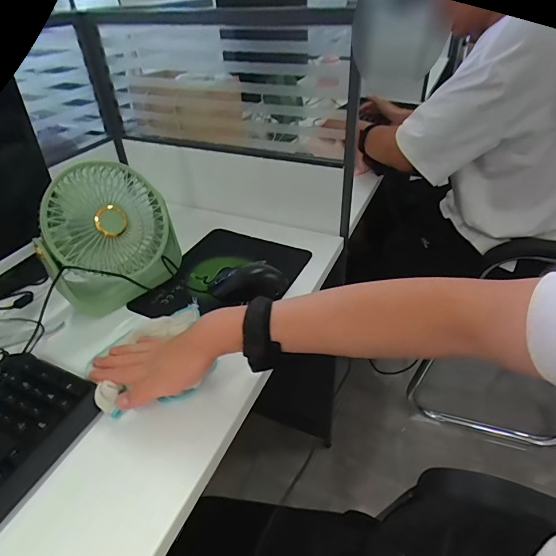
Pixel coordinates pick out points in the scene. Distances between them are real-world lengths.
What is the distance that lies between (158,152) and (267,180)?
0.765 ft

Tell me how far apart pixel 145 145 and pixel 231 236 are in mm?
252

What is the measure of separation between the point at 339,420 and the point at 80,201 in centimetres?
101.0

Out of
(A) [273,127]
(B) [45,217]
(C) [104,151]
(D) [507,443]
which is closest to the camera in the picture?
(B) [45,217]

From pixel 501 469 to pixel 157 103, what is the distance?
131.8 centimetres

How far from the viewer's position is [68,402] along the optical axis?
0.427 m

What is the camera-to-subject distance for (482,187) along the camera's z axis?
0.861 meters

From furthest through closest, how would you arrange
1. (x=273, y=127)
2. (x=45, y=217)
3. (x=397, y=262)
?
(x=397, y=262)
(x=273, y=127)
(x=45, y=217)

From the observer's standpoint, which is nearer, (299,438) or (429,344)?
(429,344)

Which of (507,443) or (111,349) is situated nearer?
(111,349)

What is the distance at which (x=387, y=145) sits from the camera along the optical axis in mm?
803

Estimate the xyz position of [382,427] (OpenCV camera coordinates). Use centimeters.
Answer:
(32.6, 46.7, 122.2)

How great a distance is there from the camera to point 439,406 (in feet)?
4.109

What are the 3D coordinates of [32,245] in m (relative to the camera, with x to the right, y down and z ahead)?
(-0.310, -0.041, 0.492)

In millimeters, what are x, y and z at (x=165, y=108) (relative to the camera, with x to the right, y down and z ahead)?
(-218, -328, 757)

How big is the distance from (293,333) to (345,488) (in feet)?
2.993

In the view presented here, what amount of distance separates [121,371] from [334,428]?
36.50 inches

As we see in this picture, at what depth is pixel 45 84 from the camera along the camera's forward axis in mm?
794

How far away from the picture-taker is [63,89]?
2.591 ft

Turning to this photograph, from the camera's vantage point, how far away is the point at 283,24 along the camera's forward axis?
687mm

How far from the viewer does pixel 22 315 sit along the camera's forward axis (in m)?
0.561

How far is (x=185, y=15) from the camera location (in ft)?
2.753

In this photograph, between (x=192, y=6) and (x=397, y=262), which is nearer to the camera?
(x=192, y=6)
